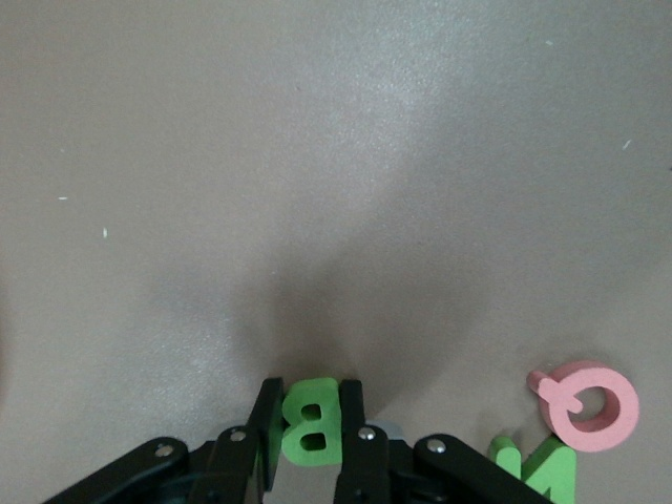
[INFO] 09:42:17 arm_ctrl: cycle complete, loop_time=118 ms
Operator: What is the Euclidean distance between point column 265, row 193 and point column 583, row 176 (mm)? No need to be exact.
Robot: Best guess: 116 mm.
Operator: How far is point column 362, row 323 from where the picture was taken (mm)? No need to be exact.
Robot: Its depth is about 154 mm.
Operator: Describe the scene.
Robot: A black two-fingered gripper at the bottom of the view holds a green letter B above a plain grey-beige surface. To the right are a pink letter Q and another green letter partly hidden behind the gripper. The rest of the surface is mostly bare, with soft shadows and a few tiny pale specks.
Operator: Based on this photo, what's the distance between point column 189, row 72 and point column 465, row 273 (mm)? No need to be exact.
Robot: About 125 mm apart.
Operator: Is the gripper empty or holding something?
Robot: Holding
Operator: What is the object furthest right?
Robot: It is a pink letter Q lying on the surface.
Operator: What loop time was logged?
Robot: The logged loop time was 118 ms.
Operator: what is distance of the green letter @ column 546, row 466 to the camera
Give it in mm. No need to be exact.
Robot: Approximately 151 mm.
